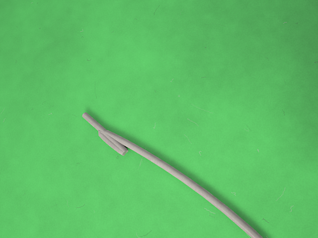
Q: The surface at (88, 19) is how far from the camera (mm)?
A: 242
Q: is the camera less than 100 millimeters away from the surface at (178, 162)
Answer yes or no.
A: No.
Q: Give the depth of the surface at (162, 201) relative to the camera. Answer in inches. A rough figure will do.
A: 7
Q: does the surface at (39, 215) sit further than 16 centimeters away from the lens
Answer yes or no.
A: Yes.
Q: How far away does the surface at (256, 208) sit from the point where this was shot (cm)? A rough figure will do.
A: 16
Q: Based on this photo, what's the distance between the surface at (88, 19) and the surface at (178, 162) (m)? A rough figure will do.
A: 0.16
